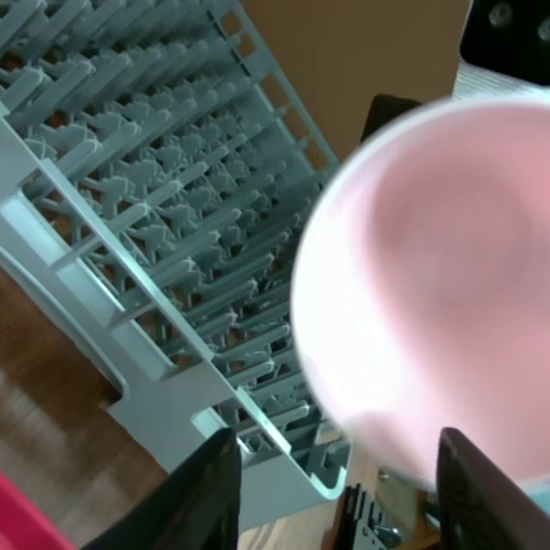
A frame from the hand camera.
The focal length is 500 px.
Question: In the gripper frame, what is the left/right and up/down move toward the pink cup?
Answer: Jog 1.8in right and 0.3in up.

Question: Tool tip moves 4.2in along its heading. Still short of the pink cup afterwards?
Answer: no

